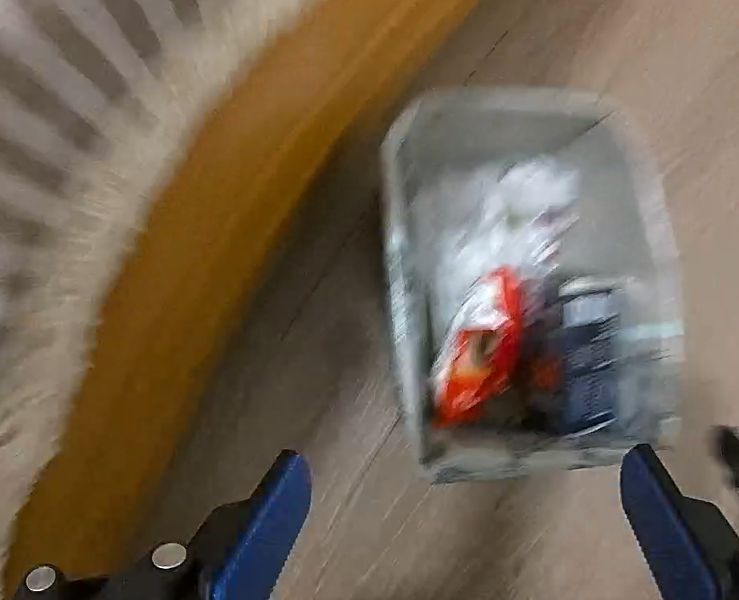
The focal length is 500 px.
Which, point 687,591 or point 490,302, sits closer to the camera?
point 687,591

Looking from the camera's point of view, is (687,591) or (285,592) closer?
(687,591)

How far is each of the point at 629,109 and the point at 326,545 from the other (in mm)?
630

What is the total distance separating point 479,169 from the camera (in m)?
0.450

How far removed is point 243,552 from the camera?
78 mm

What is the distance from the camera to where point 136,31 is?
9.5cm

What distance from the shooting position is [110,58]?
0.306 feet

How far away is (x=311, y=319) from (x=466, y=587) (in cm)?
33.7

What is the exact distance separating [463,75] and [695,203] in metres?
0.335

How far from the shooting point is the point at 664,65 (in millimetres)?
551

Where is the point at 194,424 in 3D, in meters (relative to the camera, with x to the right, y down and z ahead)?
(-0.182, 0.122, 0.476)

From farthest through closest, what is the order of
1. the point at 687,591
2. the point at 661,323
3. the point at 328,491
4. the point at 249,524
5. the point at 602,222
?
1. the point at 328,491
2. the point at 602,222
3. the point at 661,323
4. the point at 249,524
5. the point at 687,591

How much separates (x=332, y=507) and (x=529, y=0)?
659 mm

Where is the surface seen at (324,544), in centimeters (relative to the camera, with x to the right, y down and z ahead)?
(-5.6, 25.1, 47.4)

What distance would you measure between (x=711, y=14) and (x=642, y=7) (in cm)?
15.9

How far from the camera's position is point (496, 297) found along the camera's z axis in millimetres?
433

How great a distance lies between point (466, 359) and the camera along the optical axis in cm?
41.5

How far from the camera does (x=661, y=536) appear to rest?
7.5cm

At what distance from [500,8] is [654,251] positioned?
397 mm

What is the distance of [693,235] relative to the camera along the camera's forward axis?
52.2cm

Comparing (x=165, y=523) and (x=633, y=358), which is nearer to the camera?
(x=633, y=358)

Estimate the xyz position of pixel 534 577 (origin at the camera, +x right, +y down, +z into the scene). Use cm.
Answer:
(17.7, 31.6, 47.9)

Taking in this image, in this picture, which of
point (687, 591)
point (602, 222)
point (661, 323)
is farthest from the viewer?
point (602, 222)
